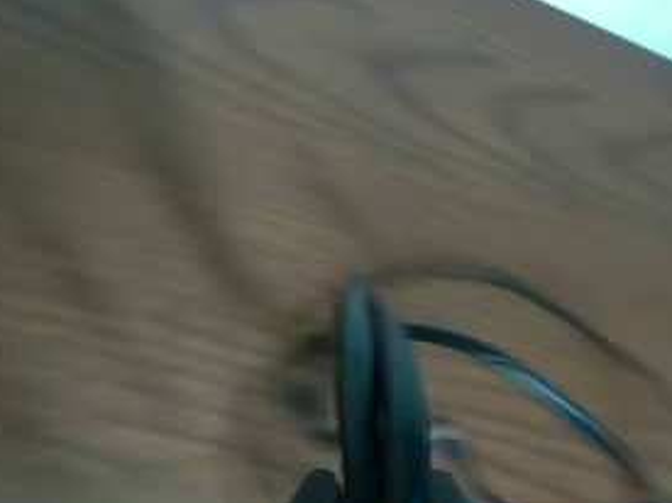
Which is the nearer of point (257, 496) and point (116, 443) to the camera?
point (116, 443)

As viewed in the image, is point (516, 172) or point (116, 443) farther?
point (516, 172)

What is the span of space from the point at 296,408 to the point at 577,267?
229mm

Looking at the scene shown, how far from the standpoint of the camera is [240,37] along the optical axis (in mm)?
446

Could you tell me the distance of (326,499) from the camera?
84mm

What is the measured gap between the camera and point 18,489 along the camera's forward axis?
338mm

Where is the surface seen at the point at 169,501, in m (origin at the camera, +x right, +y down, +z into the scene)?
(-0.074, 0.113, 0.365)

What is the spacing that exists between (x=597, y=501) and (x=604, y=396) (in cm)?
6.6

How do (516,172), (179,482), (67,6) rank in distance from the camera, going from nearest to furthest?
(179,482)
(67,6)
(516,172)

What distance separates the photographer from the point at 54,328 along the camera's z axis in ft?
1.183

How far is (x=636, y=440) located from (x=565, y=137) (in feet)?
0.693

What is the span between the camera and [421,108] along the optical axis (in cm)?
49.6

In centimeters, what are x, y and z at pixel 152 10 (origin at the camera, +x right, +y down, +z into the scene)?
(-9.7, -12.8, 42.4)

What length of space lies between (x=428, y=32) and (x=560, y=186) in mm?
138

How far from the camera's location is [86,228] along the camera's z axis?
37.9 centimetres

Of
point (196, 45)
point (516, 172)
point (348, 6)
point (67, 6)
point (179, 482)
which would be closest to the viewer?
point (179, 482)

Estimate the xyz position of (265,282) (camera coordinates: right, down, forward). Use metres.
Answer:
(-0.036, 0.015, 0.415)

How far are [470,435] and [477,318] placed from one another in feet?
0.228

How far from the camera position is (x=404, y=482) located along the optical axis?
0.283ft

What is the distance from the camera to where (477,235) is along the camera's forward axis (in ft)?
1.610

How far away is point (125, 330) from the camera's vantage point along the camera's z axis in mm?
376

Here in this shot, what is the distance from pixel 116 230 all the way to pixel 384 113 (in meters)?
0.181

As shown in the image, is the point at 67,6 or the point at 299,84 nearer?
the point at 67,6
